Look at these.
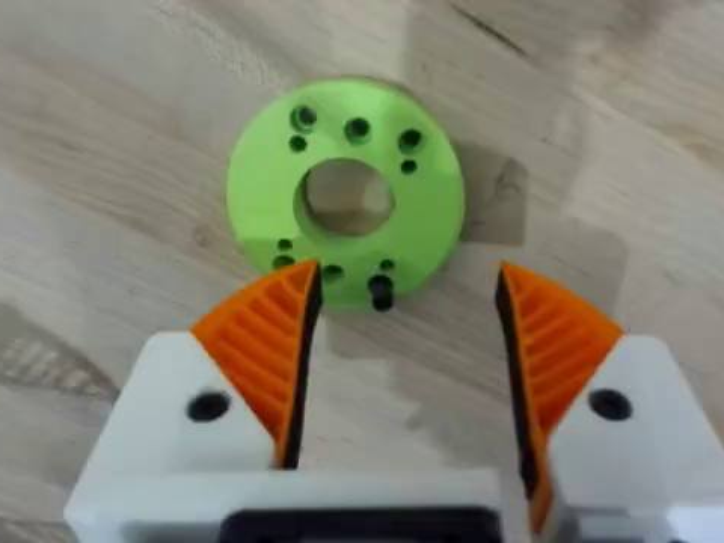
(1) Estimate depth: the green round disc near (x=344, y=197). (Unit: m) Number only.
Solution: 0.219
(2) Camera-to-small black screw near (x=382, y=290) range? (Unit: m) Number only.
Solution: 0.214
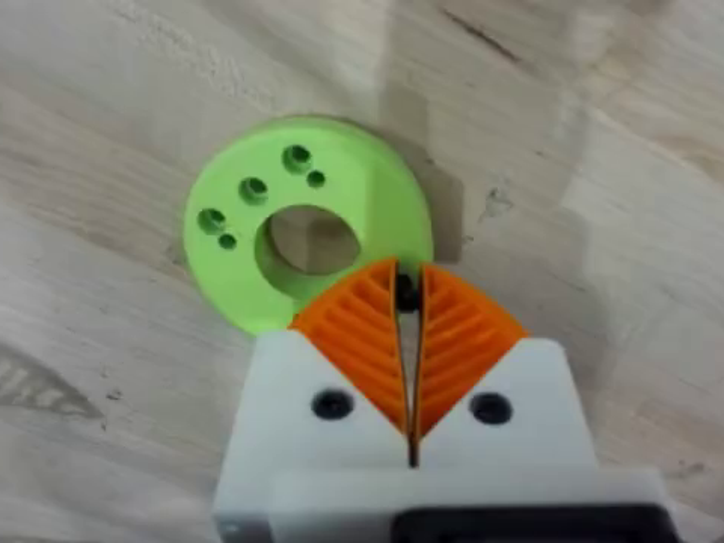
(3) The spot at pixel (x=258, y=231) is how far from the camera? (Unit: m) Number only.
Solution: 0.196
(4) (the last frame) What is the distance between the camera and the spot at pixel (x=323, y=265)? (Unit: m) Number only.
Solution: 0.216
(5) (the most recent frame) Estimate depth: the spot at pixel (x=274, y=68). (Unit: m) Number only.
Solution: 0.186
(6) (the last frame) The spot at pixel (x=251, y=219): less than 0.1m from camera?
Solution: Nope.
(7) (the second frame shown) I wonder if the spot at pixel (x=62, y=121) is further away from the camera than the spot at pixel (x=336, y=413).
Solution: Yep.
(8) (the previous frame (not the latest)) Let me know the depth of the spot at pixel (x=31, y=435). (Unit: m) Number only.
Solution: 0.284
